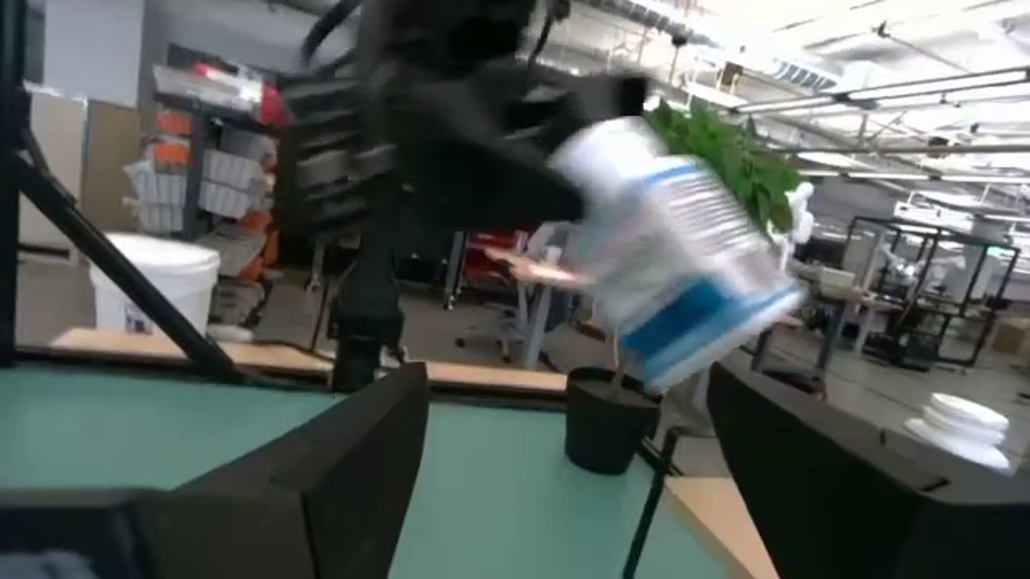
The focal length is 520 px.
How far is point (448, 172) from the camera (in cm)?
19.7
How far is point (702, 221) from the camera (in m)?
0.16
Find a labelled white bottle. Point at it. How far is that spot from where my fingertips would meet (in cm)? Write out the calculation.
Where the fingertips would meet: at (567, 380), depth ≈ 10.9 cm
Labelled white bottle: at (673, 256), depth ≈ 15.4 cm
Forward = object depth - fingertip depth = 15.4 - 10.9 = 4.5 cm
Right of the fingertips ≈ 3.6 cm
Down from the fingertips ≈ -2.9 cm
Total distance = sqrt(forward^2 + right^2 + down^2) = sqrt(4.5^2 + 3.6^2 + (-2.9)^2) = 6.5 cm
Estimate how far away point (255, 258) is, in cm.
289.8
